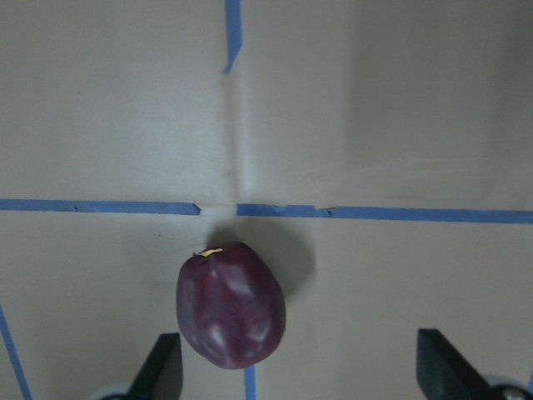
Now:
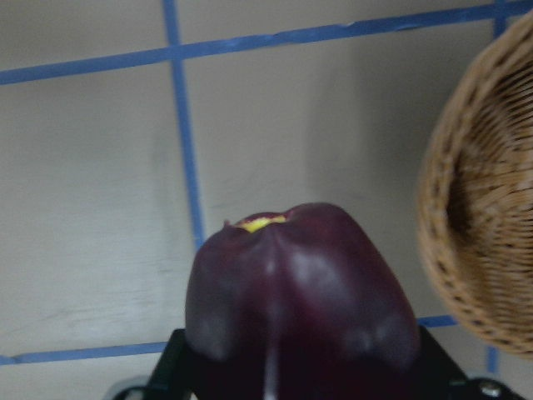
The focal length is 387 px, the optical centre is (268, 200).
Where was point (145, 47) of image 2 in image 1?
out of view
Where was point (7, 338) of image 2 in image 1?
[320, 187]
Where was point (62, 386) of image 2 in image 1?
[368, 251]
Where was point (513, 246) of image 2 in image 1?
out of view
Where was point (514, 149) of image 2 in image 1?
out of view
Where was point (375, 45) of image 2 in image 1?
out of view
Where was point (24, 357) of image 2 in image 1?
[334, 212]
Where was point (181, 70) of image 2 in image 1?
out of view
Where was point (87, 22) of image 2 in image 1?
out of view
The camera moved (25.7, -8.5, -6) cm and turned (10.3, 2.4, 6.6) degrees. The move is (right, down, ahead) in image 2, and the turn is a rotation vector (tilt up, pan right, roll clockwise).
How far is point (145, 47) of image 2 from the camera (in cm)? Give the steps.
Same point in image 1: out of view, so can't triangulate
Depth ~ 28.3 cm
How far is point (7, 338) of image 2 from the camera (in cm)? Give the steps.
Same point in image 1: (320, 187)
Lens distortion: small
Without the rotation = (320, 187) rotated by (-10.3, -2.4, -6.6) degrees = (306, 252)
Parallax in x = 306 - 7 = 299 px
Pixels from centre = 306 - 268 = 38 px
Depth = (focal length * move right - pixels from centre * move ahead) / parallax = (387 * 25.7 - 38 * (-6)) / 299 = (9945.9 - (-228)) / 299 = 10173.9 / 299 = 34.0 cm
